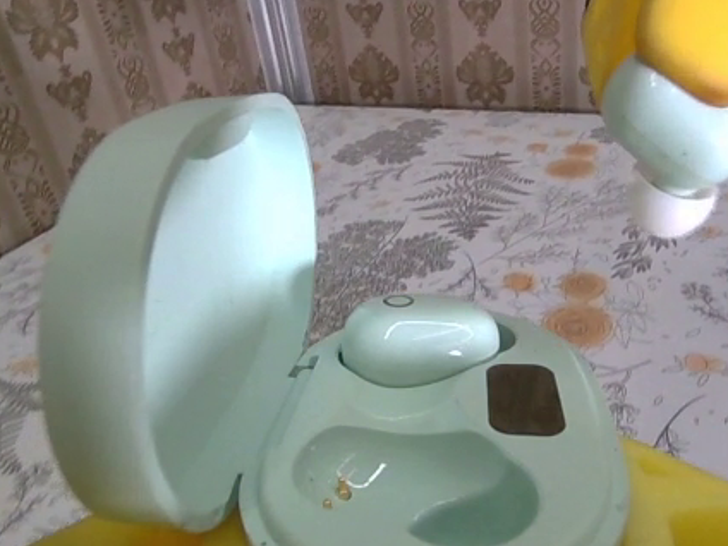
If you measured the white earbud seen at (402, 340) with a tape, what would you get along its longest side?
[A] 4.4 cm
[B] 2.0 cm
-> [B]
